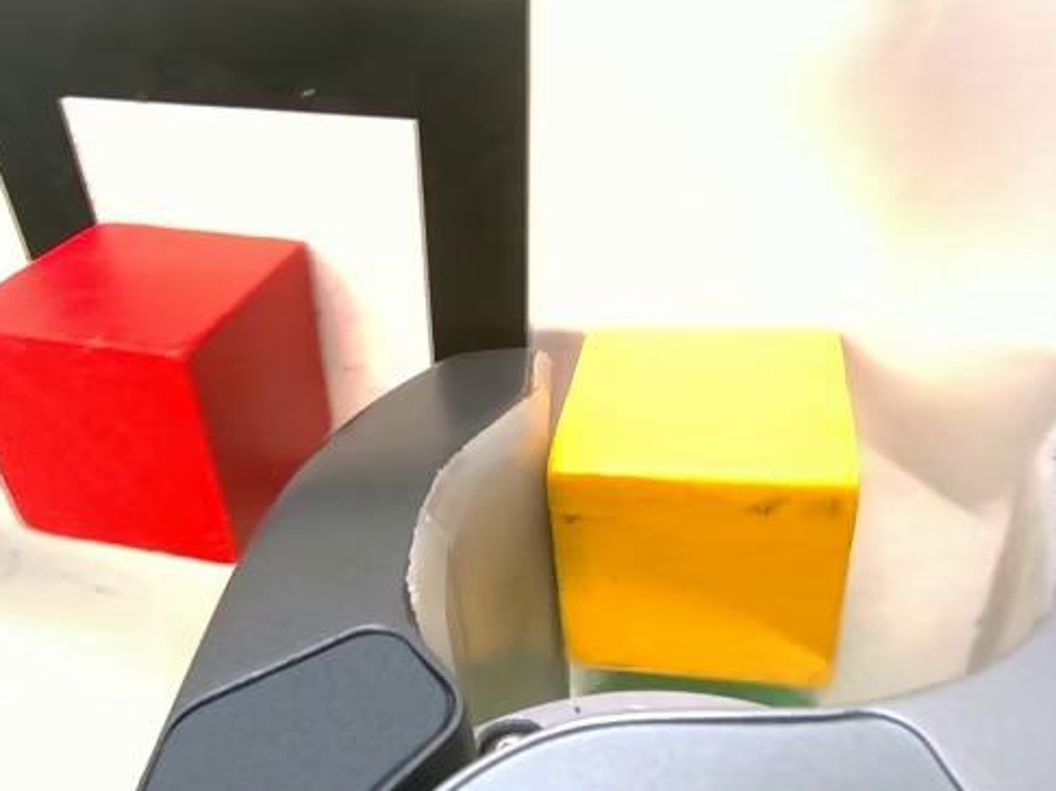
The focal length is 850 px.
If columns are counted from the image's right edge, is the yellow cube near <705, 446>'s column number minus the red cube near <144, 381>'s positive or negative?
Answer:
negative
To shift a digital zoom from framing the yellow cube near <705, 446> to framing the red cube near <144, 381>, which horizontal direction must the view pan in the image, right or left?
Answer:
left
